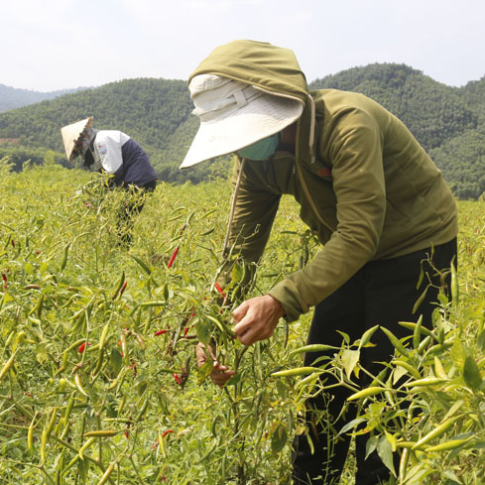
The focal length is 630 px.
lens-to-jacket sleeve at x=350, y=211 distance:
1.67 meters.
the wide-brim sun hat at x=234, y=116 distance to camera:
1.69 meters.
